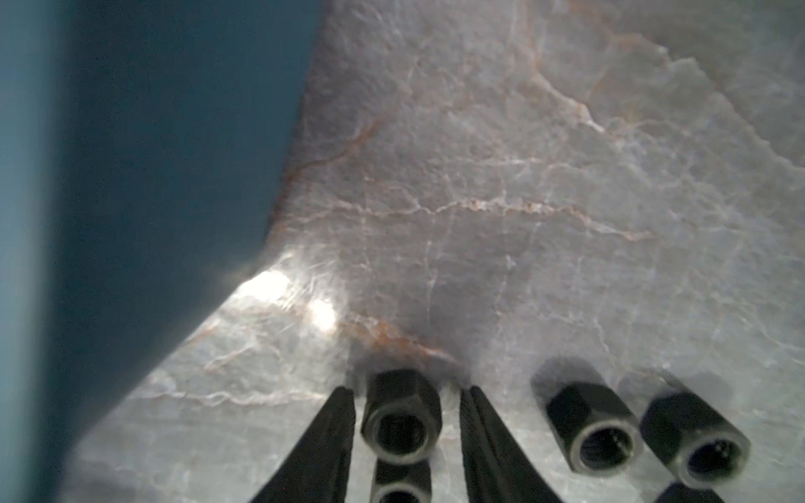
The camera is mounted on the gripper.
### please estimate depth for the small black hexagonal metal nut at (401, 428)
A rough figure will do.
The camera depth at the small black hexagonal metal nut at (401, 428) is 4 inches.

